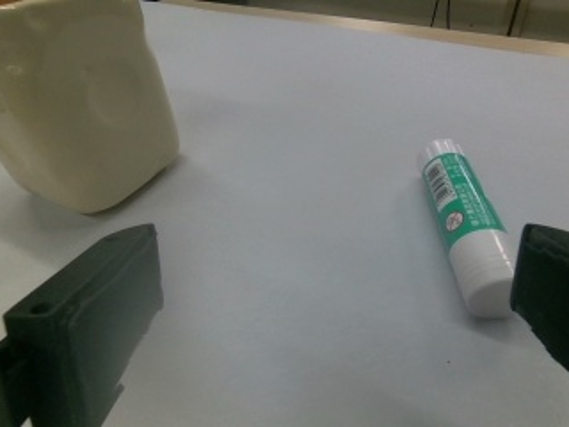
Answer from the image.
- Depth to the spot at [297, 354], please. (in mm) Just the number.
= 149
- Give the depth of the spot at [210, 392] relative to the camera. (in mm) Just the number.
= 142
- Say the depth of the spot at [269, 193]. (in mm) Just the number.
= 222
